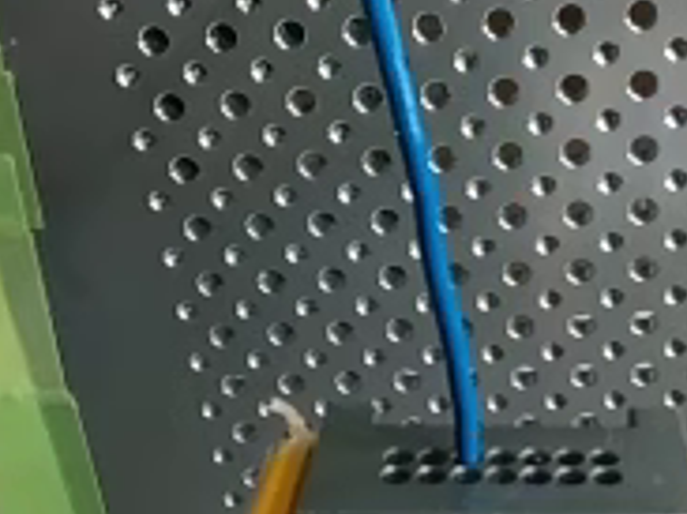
please estimate depth for pixel [606, 144]
Approximately 33.0 centimeters
Looking at this photo, what's the depth of pixel [324, 193]?
Approximately 35.4 centimeters
Pixel [84, 24] is how far from the camera?
Approximately 34.2 centimeters
Tell me the distance from the viewpoint to pixel [617, 384].
Approximately 36.9 centimeters
How far does the camera sit from pixel [245, 264]?
Approximately 37.1 centimeters
Find the depth of pixel [144, 395].
Approximately 40.4 centimeters
Give me the direct distance from pixel [617, 384] to pixel [245, 264].
Approximately 12.9 centimeters
